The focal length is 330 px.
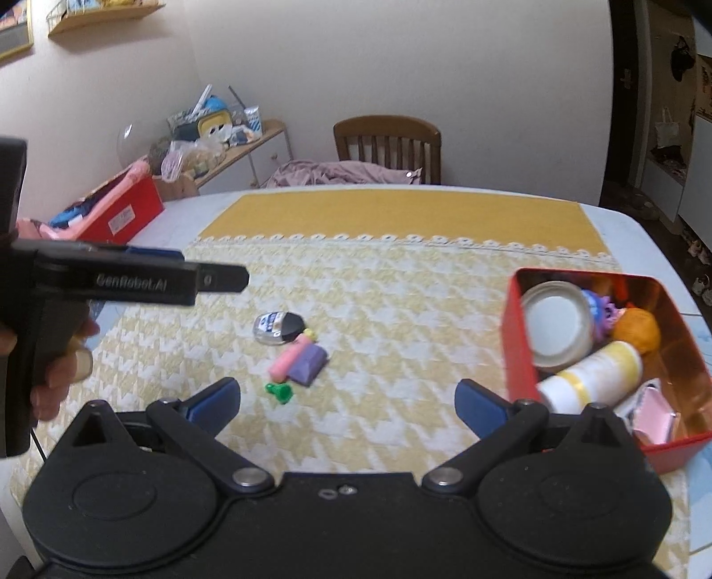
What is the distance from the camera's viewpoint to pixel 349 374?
0.959 feet

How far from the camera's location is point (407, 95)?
997 mm

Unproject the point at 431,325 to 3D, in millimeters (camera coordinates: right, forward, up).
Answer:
(81, 322, -20)

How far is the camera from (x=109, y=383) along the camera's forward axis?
0.32 metres

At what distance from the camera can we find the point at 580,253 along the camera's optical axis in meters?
0.37

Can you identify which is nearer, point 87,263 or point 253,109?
point 87,263

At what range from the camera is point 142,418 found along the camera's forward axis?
77mm

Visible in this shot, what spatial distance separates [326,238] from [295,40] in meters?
0.99

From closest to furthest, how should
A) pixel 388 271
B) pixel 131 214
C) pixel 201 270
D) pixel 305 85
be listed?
pixel 201 270 < pixel 388 271 < pixel 131 214 < pixel 305 85

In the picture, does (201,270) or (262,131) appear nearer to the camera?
(201,270)

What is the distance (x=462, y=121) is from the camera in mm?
1011

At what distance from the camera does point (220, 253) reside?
0.49 metres

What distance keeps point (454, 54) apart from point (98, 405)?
124.9 centimetres

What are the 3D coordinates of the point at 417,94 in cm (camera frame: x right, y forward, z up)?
(24.1, 98.5, 74.4)

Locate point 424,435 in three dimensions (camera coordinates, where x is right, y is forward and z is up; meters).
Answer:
(0.058, 0.237, -0.101)

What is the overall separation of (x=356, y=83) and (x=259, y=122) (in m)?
0.38

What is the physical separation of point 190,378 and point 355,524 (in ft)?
1.04

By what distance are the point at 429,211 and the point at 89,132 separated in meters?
0.94

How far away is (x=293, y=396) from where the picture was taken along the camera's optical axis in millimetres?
282

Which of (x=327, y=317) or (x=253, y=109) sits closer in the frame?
(x=327, y=317)

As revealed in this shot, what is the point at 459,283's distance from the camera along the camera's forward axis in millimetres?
361

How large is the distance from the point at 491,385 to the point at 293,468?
0.577ft

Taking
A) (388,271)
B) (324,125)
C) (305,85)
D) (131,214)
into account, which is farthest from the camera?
(324,125)
